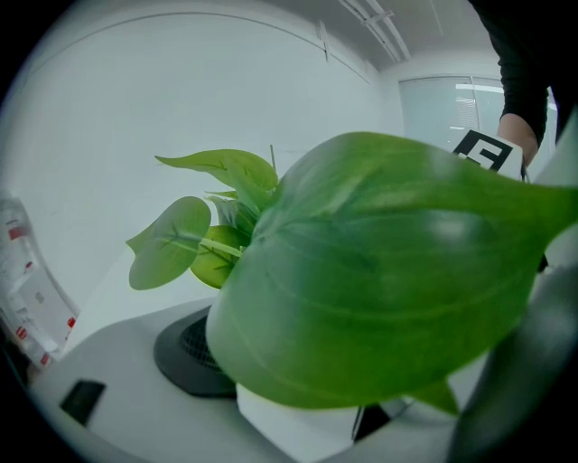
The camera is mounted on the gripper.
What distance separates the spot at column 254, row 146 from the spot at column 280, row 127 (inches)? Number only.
9.1
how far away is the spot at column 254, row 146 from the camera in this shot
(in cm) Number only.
71.0
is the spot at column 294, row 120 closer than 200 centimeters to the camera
yes
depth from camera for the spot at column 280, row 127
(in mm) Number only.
756
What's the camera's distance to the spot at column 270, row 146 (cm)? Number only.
75.2
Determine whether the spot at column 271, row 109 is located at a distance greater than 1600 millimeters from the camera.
no
